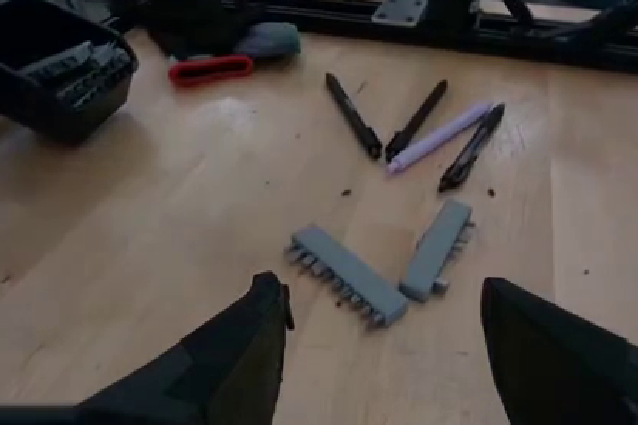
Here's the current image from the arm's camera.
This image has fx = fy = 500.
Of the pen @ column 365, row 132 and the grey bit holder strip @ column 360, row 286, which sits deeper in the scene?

the pen

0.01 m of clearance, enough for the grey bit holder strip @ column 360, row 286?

no

